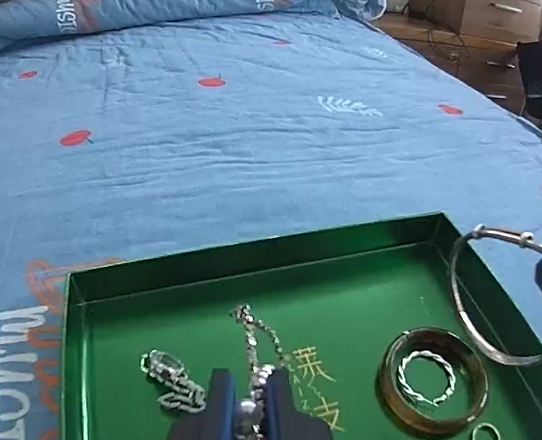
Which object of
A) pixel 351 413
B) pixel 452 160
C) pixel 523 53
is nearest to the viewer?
pixel 351 413

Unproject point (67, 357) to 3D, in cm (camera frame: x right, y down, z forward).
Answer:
(-12.1, 7.9, 22.0)

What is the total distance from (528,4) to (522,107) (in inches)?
19.89

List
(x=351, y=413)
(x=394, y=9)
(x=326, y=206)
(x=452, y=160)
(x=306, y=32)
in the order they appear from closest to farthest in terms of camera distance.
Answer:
(x=351, y=413) → (x=326, y=206) → (x=452, y=160) → (x=306, y=32) → (x=394, y=9)

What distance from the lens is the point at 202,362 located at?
9.94 inches

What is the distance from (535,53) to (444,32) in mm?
396

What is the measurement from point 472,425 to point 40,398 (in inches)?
10.86

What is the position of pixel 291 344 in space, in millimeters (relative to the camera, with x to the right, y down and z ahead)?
(14, 80, 266)

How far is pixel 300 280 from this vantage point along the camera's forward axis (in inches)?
12.13

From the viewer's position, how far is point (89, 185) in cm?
41.1

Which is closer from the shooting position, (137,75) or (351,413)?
(351,413)

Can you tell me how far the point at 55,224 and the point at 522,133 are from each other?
2.223ft

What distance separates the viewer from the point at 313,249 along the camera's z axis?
316 mm

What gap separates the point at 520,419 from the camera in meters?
0.221

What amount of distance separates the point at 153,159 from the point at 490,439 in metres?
0.415

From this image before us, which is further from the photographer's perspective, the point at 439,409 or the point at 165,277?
the point at 165,277

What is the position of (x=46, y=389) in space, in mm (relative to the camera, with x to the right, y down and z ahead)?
(-144, 106, 227)

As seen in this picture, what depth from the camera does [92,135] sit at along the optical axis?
1.662 ft

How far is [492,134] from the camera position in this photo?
0.570m

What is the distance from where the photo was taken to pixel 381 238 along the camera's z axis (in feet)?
1.082

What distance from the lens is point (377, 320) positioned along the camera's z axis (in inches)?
11.18

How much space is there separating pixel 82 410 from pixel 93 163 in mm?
309
